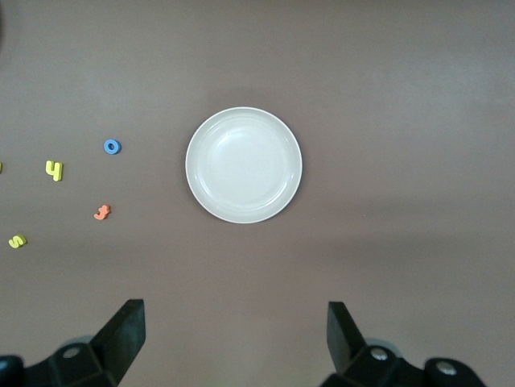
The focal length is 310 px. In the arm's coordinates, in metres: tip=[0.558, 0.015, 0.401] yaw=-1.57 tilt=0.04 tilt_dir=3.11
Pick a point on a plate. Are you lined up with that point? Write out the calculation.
Plate: pixel (244, 157)
Where the gripper would land: (251, 192)
Error right in the picture ≈ -0.011 m
Error up in the picture ≈ 0.063 m
Picture right, in the arm's axes = (cos(yaw), sin(yaw)) = (cos(-1.57), sin(-1.57)) = (0.001, -1.000)
Picture up, in the arm's axes = (-sin(yaw), cos(yaw)) = (1.000, 0.001)
Move = error right × picture right + error up × picture up = -0.011 × (0.001, -1.000) + 0.063 × (1.000, 0.001) = (0.063, 0.011) m
Target = tip + move = (0.558, 0.015) + (0.063, 0.011) = (0.621, 0.026) m
Length of the move = √(0.063² + 0.011²) = 0.064 m
Lined up (within 0.02 m)? 0.064 ≥ 0.02, so no
